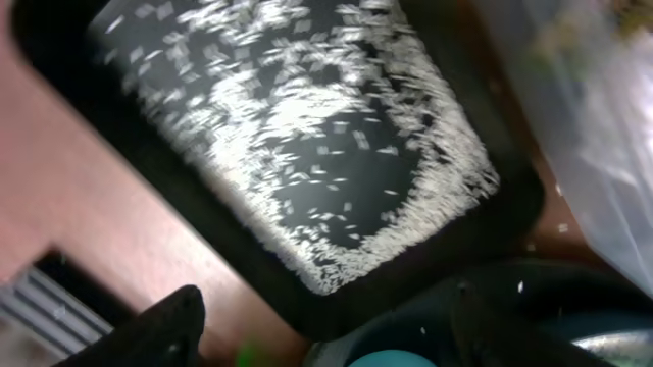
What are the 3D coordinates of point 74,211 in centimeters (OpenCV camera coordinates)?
(-19.3, 2.1, 24.9)

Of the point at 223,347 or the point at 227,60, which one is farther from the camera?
the point at 223,347

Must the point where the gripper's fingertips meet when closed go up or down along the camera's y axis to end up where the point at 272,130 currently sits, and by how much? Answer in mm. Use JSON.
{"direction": "up", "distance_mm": 69}

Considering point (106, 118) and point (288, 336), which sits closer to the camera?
point (106, 118)

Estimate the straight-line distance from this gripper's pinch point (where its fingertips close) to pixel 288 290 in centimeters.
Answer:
16.6

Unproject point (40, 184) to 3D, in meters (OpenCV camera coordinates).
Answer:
(-0.213, 0.000, 0.241)

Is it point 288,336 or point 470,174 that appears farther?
point 288,336

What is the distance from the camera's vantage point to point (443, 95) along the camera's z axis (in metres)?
0.209

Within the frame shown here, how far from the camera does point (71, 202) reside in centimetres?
24.6

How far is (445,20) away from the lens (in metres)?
0.196

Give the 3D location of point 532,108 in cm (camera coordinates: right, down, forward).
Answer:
(13.1, -4.9, 21.3)

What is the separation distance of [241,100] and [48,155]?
14.8 cm

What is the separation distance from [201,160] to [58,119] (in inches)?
3.95

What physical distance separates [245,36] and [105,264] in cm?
21.3

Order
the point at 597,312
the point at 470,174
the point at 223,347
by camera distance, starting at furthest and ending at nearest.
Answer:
the point at 223,347
the point at 597,312
the point at 470,174

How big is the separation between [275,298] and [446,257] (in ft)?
0.408

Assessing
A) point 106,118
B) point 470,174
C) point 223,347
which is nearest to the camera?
point 106,118

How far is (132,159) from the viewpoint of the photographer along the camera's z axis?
7.70 inches

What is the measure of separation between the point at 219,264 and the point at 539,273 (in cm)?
25.0

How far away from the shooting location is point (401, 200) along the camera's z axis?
9.29 inches

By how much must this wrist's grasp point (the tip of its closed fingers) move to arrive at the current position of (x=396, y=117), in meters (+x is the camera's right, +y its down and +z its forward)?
(0.044, -0.077, 0.119)

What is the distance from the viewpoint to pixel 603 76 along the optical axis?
0.206 metres

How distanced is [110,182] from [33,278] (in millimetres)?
98

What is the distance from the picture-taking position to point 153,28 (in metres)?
0.197

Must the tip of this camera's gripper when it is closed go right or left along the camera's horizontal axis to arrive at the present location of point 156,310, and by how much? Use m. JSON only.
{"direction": "left", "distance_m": 0.038}

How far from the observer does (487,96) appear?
0.210 metres

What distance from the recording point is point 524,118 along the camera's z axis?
21.5 centimetres
